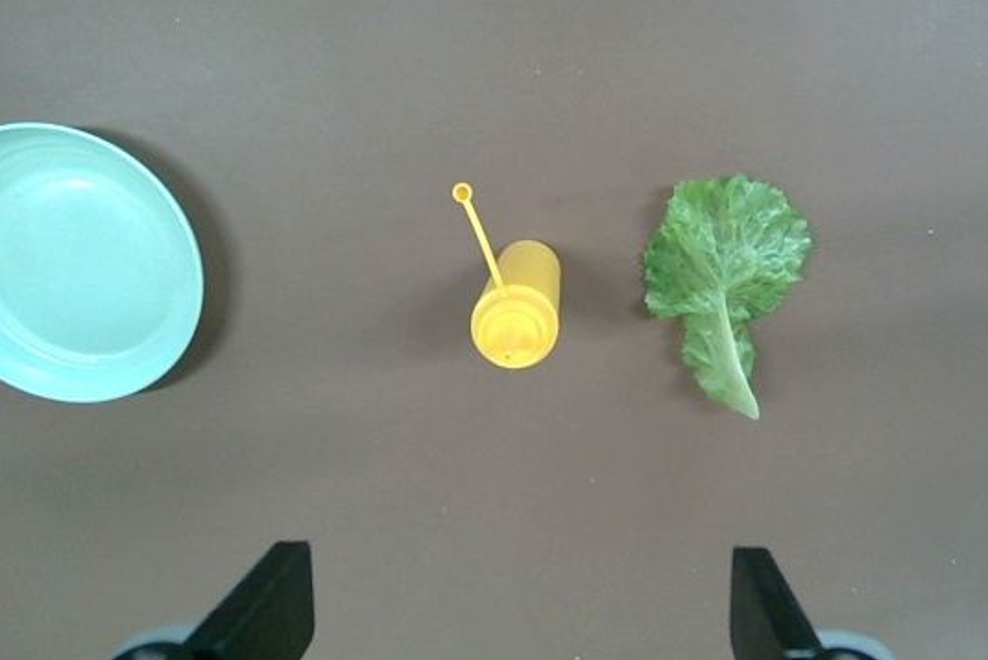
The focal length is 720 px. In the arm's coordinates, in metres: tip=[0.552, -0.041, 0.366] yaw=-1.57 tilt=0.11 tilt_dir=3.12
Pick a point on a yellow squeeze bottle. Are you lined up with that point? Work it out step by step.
Yellow squeeze bottle: pixel (516, 317)
Going straight down, the gripper lands at: (551, 320)
Error right in the picture ≈ -0.018 m
Error up in the picture ≈ 0.004 m
Picture right, in the arm's axes = (cos(yaw), sin(yaw)) = (cos(-1.57), sin(-1.57)) = (0.001, -1.000)
Picture up, in the arm's axes = (-sin(yaw), cos(yaw)) = (1.000, 0.001)
Move = error right × picture right + error up × picture up = -0.018 × (0.001, -1.000) + 0.004 × (1.000, 0.001) = (0.004, 0.018) m
Target = tip + move = (0.552, -0.041) + (0.004, 0.018) = (0.556, -0.023) m
Length of the move = √(0.004² + 0.018²) = 0.018 m
Lined up (within 0.02 m)? 0.018 < 0.02, so yes
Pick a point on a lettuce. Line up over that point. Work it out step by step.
Lettuce: pixel (728, 248)
Going straight down, the gripper lands at: (551, 320)
Error right in the picture ≈ 0.121 m
Error up in the picture ≈ 0.018 m
Picture right, in the arm's axes = (cos(yaw), sin(yaw)) = (cos(-1.57), sin(-1.57)) = (0.001, -1.000)
Picture up, in the arm's axes = (-sin(yaw), cos(yaw)) = (1.000, 0.001)
Move = error right × picture right + error up × picture up = 0.121 × (0.001, -1.000) + 0.018 × (1.000, 0.001) = (0.018, -0.121) m
Target = tip + move = (0.552, -0.041) + (0.018, -0.121) = (0.570, -0.162) m
Length of the move = √(0.018² + (-0.121)²) = 0.122 m
Lined up before the move (within 0.02 m)? 0.122 ≥ 0.02, so no
